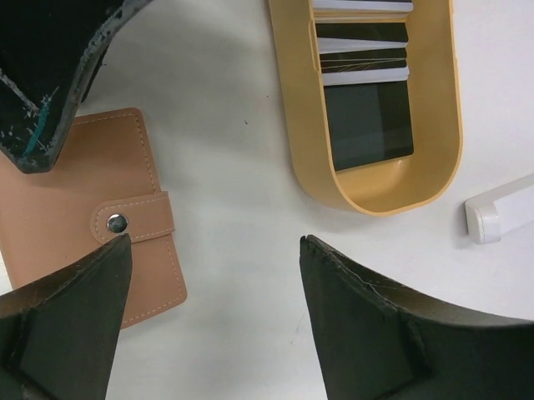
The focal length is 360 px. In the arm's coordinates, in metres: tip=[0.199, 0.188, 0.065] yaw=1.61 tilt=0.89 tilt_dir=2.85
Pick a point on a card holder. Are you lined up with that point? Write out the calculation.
Card holder: at (62, 210)
Going straight down, the gripper lands at: (177, 225)
Gap right in the picture ≈ -0.059 m
Gap up in the picture ≈ 0.011 m
Picture right, in the arm's axes = (cos(yaw), sin(yaw)) = (cos(1.61), sin(1.61)) = (-0.039, 0.999)
Picture up, in the arm's axes = (-sin(yaw), cos(yaw)) = (-0.999, -0.039)
Move = gap right × picture right + gap up × picture up = -0.059 × (-0.039, 0.999) + 0.011 × (-0.999, -0.039) = (-0.009, -0.059) m
Goal = tip + move = (0.199, 0.188) + (-0.009, -0.059) = (0.190, 0.129) m
Length of the move = √((-0.009)² + (-0.059)²) = 0.060 m
Lined up (within 0.02 m)? 0.060 ≥ 0.02, so no
